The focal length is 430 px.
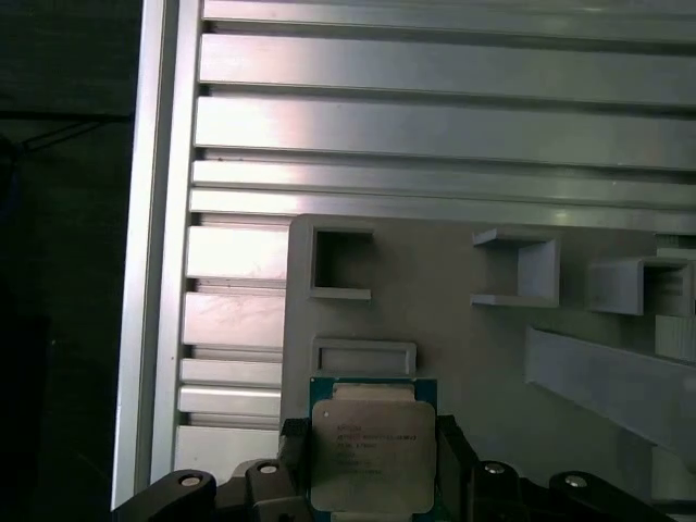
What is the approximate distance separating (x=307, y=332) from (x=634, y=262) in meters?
0.176

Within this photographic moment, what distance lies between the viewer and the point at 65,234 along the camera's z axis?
1.117 m

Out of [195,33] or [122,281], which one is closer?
[195,33]

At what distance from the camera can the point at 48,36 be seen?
3.735 ft

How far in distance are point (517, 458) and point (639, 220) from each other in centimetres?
16.1

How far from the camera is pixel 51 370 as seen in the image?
3.593ft

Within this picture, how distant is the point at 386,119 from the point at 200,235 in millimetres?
133

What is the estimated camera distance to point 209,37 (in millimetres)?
265

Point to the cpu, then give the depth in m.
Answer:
[374, 461], 0.147 m

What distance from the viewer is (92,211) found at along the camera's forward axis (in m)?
1.120

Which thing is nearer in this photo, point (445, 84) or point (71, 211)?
point (445, 84)

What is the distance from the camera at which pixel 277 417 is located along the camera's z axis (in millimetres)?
255

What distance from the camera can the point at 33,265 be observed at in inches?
43.81

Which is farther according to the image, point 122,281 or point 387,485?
point 122,281

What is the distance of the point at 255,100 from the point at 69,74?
1.177m

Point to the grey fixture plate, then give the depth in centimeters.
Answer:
[491, 347], 25.0 centimeters

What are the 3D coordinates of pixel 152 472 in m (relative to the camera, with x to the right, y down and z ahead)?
(-0.115, 0.124, 0.255)

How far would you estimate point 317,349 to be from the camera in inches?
9.34

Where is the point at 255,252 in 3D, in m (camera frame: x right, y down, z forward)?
(-0.055, -0.008, 0.260)
